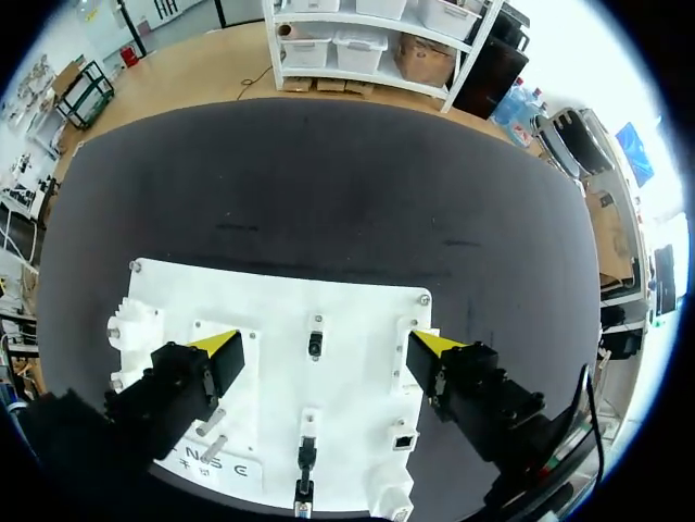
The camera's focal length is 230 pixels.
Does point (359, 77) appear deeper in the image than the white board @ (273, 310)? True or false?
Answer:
true
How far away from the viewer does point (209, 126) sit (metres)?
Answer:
0.225m
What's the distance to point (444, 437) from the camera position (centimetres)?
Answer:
15.7cm
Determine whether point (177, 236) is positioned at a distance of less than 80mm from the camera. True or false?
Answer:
false
